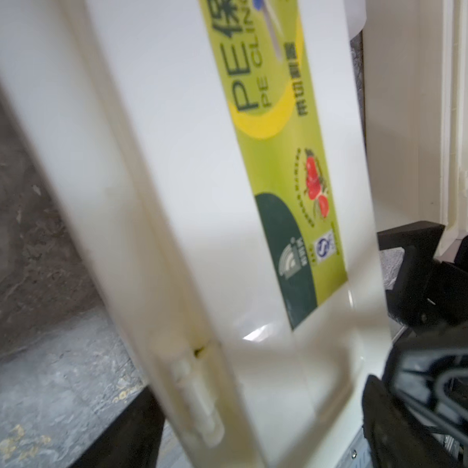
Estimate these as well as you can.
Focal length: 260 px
How much do the fingers need to go left or right to get in line with the yellow-green label @ (x=256, y=36)? In millimeters, please. A rough figure will do.
=> left by 2 mm
To get the yellow-green label @ (x=256, y=36) straight ahead of the gripper, up or down in its camera view?
=> up
